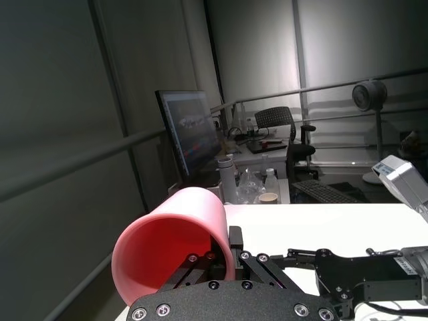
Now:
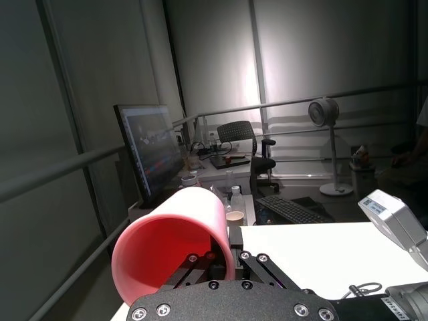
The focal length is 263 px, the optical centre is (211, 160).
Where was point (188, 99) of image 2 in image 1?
[226, 86]
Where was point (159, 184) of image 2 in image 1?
[196, 166]
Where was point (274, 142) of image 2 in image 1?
[314, 128]
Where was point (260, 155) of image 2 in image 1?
[299, 141]
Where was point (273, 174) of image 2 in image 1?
[312, 161]
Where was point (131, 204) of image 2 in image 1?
[171, 184]
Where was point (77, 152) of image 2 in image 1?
[123, 135]
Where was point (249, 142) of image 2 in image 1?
[287, 127]
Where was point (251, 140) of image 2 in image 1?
[289, 126]
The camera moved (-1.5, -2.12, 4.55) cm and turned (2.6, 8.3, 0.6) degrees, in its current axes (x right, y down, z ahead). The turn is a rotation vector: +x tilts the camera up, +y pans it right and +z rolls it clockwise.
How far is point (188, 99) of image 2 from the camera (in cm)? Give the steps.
In image 1: (226, 86)
Lens distortion: small
Corrected for the turn = (226, 86) rotated by (-2.6, -8.3, -0.6) degrees = (187, 99)
Shift in x = 187 - 188 = -1 px, too small to triangulate
Depth: about 309.0 cm
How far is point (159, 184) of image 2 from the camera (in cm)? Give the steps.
In image 1: (196, 166)
Lens distortion: small
Corrected for the turn = (196, 166) rotated by (-2.6, -8.3, -0.6) degrees = (157, 179)
Shift in y = 179 - 184 = -5 px, too small to triangulate
Depth: about 109.3 cm
